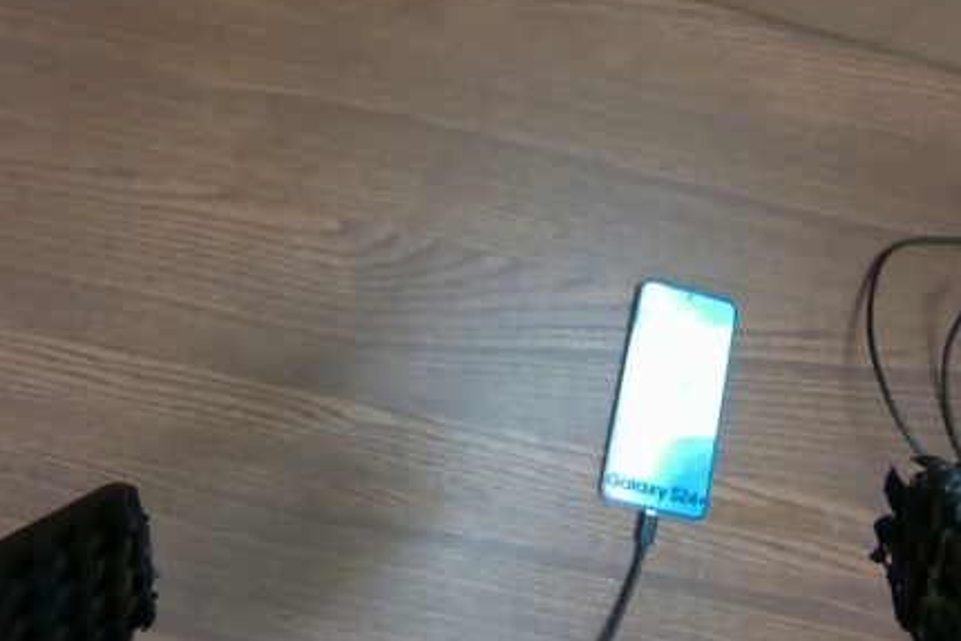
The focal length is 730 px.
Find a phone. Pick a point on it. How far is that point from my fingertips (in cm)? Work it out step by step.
Where the fingertips would meet: at (493, 524), depth ≈ 9.5 cm
Phone: at (660, 465), depth ≈ 50.2 cm
Ahead = object depth - fingertip depth = 50.2 - 9.5 = 40.7 cm
Right of the fingertips ≈ 11.2 cm
Down from the fingertips ≈ 10.4 cm
Distance = sqrt(ahead^2 + right^2 + down^2) = sqrt(40.7^2 + 11.2^2 + 10.4^2) = 43.5 cm
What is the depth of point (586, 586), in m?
0.484
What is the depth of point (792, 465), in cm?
52.3
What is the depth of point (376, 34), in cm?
55.5
